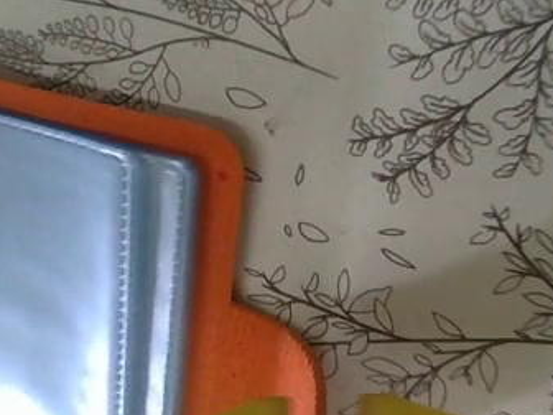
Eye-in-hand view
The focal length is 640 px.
What depth would a depth sensor at the camera report for the spot at (270, 15)? (in millimeters)
=> 94 mm.
Quick check: how far is the spot at (158, 369) from the spot at (91, 392)? (in millimeters)
=> 15 mm.
How long would a straight line from the spot at (321, 157) to the spot at (193, 160) be? (in millimeters)
=> 20 mm.
Could you estimate how far the spot at (158, 369) is from the camera? (in millimeters)
=> 112 mm.
Distance of the spot at (198, 181) relative to the spot at (270, 15)? (in millimeters)
=> 27 mm.
Give the depth of the spot at (453, 407) relative to the camera. (in millimeters)
=> 105 mm.
Where along the depth axis is the spot at (321, 157), counting from the camera? (in millimeters)
=> 98 mm.
